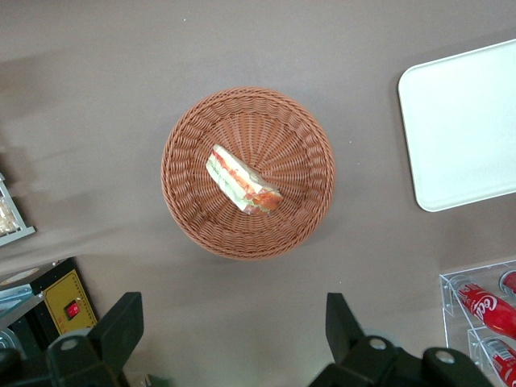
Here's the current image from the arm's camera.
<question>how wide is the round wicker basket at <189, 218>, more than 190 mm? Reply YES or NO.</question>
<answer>YES.</answer>
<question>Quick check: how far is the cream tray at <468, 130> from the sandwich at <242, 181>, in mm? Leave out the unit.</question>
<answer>422</answer>
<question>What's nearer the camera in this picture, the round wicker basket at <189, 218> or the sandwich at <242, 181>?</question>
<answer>sandwich</answer>
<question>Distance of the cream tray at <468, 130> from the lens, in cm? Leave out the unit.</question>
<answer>56.0</answer>
